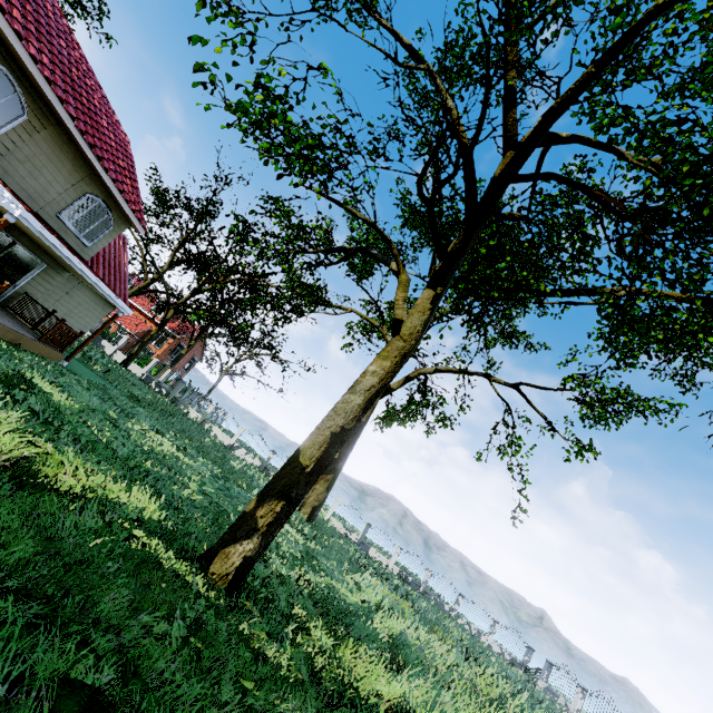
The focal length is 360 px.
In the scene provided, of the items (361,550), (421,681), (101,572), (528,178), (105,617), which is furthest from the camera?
(361,550)

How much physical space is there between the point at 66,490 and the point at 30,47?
1197 cm

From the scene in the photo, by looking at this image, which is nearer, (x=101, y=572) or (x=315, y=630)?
(x=101, y=572)

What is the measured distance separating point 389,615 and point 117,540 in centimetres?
1008

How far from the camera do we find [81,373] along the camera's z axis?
1491 centimetres

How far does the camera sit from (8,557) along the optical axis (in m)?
3.23

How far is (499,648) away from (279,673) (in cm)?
3177

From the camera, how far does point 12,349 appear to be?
1013 cm

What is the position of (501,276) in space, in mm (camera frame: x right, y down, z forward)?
(5477, -3001, 13430)

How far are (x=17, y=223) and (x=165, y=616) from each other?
12495 mm

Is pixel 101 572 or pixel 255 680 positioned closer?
pixel 101 572

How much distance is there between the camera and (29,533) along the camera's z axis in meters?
3.81

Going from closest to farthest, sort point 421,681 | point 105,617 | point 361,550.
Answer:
point 105,617 < point 421,681 < point 361,550

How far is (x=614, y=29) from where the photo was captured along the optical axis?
8.08 meters

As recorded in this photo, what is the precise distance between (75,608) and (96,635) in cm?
30

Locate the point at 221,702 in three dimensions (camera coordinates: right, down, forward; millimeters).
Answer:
(-1267, 3239, 3338)

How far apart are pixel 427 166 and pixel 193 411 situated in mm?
27423

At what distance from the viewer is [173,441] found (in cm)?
1481

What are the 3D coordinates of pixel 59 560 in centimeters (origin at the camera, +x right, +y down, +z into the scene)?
(-296, 204, 356)

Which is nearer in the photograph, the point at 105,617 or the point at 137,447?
the point at 105,617

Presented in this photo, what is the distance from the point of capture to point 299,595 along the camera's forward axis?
25.6 feet

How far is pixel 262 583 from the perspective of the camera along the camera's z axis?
7344 millimetres

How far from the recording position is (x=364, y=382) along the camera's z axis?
772cm
